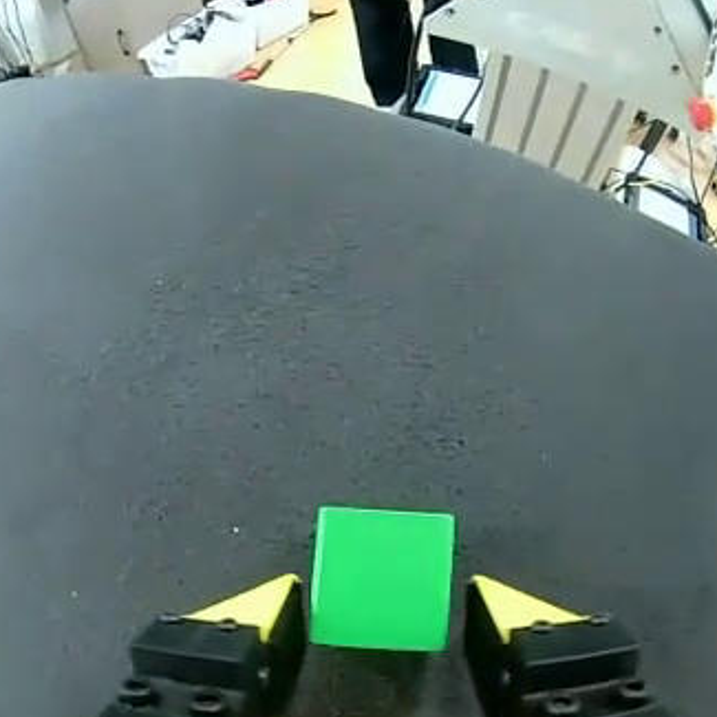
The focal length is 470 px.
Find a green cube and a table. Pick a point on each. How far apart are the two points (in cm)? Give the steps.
Green cube: pixel (384, 579), depth: about 9.5 cm
Table: pixel (320, 309), depth: about 15.1 cm
Gap in the image plane: about 7.2 cm
Depth gap = 15.1 - 9.5 = 5.6 cm
Distance = sqrt(gap in the image plane^2 + depth gap^2) = sqrt(7.2^2 + 5.6^2) = 9.1 cm
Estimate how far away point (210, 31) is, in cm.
123.0
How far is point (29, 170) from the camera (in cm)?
18.2
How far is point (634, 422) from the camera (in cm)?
14.0
